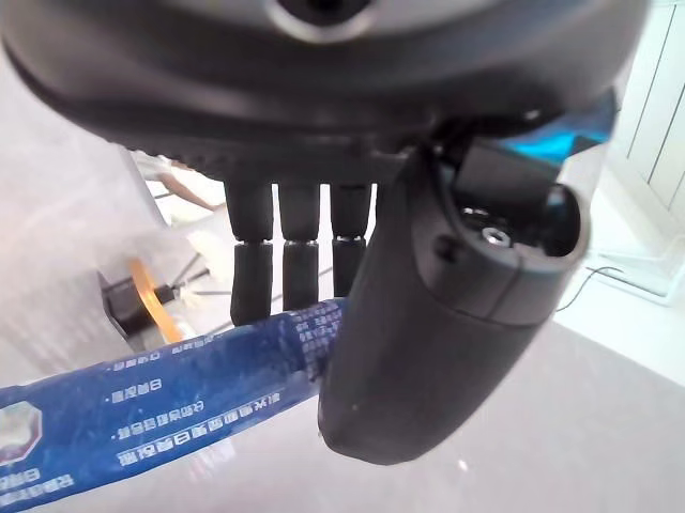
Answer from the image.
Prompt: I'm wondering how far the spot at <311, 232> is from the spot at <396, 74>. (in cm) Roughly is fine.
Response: Roughly 10 cm

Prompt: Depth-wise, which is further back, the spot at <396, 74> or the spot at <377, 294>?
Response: The spot at <377, 294>

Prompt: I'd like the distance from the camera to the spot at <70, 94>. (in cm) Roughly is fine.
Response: Roughly 5 cm

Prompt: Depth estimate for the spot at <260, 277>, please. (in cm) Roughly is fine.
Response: Roughly 14 cm

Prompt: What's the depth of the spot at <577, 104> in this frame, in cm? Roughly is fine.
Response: Roughly 5 cm

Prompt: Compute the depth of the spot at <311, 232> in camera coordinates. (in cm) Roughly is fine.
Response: Roughly 14 cm

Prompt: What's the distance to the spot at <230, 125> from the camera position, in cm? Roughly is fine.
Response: Roughly 5 cm

